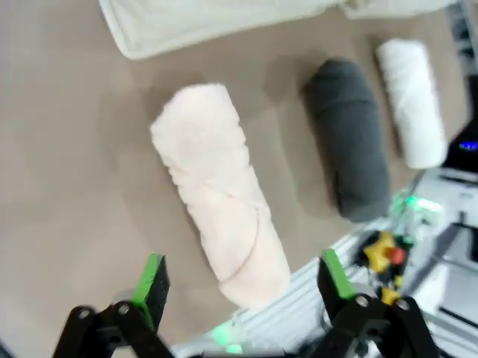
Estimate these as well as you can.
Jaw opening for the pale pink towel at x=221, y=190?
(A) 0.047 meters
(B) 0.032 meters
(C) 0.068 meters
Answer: (C) 0.068 meters
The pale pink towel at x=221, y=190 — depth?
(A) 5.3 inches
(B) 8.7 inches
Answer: (B) 8.7 inches
